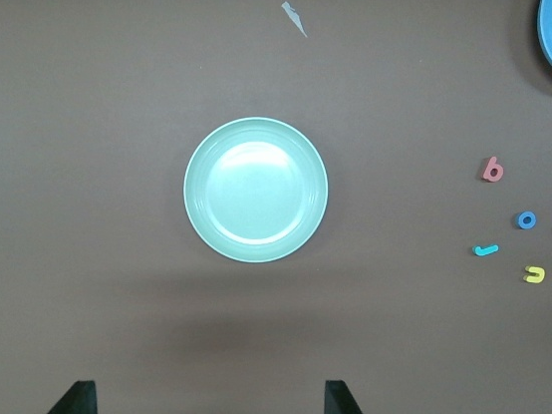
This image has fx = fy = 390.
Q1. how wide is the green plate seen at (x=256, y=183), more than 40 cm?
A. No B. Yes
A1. A

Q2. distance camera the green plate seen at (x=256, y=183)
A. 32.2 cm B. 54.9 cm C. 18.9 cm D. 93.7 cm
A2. B

